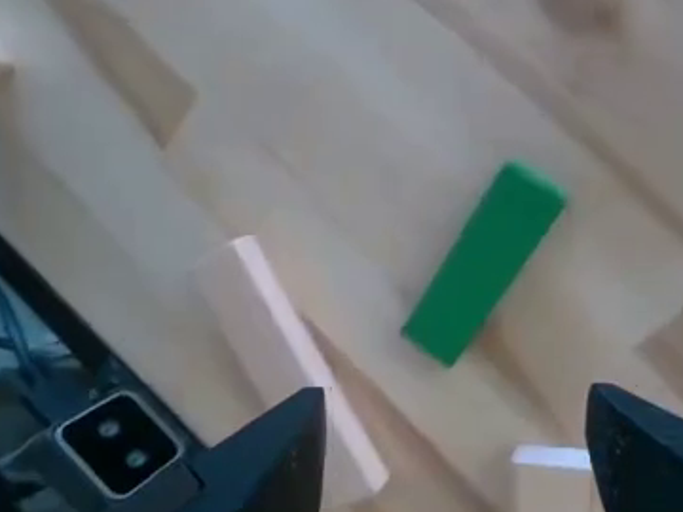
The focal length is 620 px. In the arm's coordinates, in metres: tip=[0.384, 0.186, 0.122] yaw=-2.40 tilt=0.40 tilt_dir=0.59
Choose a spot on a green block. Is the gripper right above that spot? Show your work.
Green block: pixel (482, 264)
Going straight down, the gripper lands at: (568, 263)
Gap right in the picture ≈ -0.027 m
Gap up in the picture ≈ 0.000 m
Picture right, in the arm's axes = (cos(yaw), sin(yaw)) = (cos(-2.40), sin(-2.40)) = (-0.737, -0.675)
Picture up, in the arm's axes = (-sin(yaw), cos(yaw)) = (0.675, -0.737)
Move = gap right × picture right + gap up × picture up = -0.027 × (-0.737, -0.675) + 0.000 × (0.675, -0.737) = (0.020, 0.018) m
New position = tip + move = (0.384, 0.186) + (0.020, 0.018) = (0.404, 0.204) m
Distance to move = √(0.020² + 0.018²) = 0.027 m
Lined up (within 0.02 m)? 0.027 ≥ 0.02, so no
